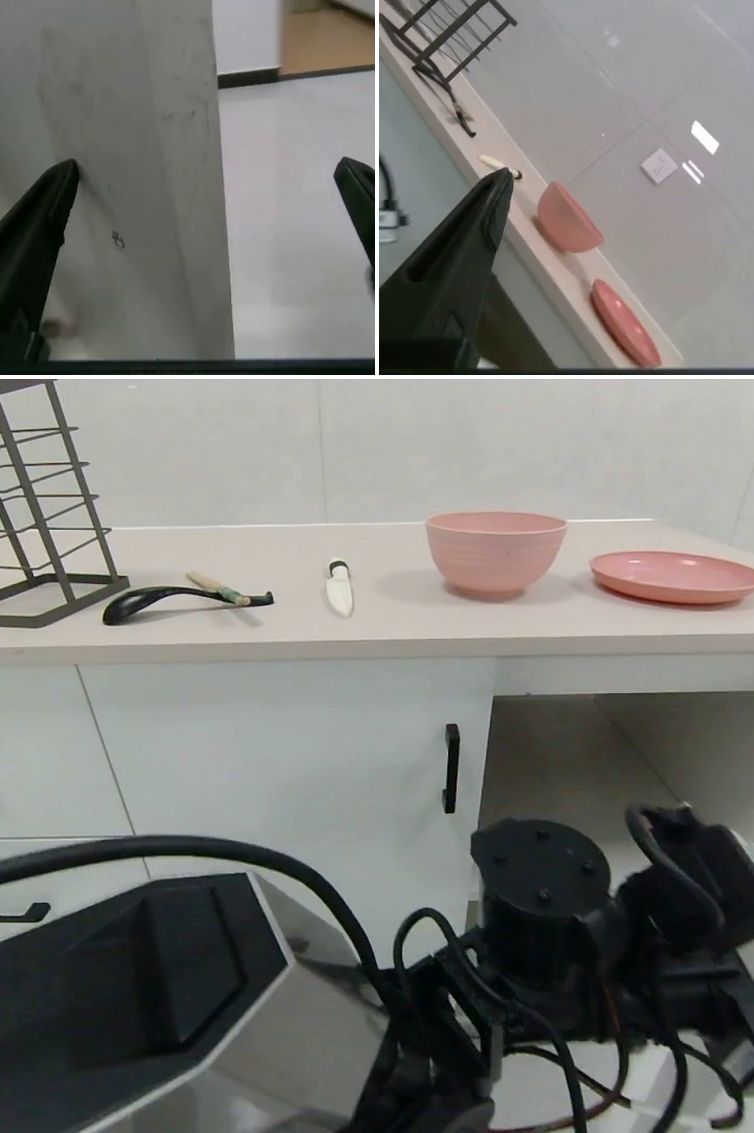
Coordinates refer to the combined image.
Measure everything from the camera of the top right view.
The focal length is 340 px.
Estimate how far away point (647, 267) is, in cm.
101.0
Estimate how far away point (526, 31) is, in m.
1.225
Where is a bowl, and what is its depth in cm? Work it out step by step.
Pixel: (567, 221)
Edges: (541, 197), (587, 250)
Size in the image = sqrt((587 - 541)^2 + (250 - 197)^2) = 70 px
Real size ≈ 12.0 cm
Depth = focal length * real size / size in the image = 340 * 12.0 / 70 = 58.3 cm
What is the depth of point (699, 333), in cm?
95.4
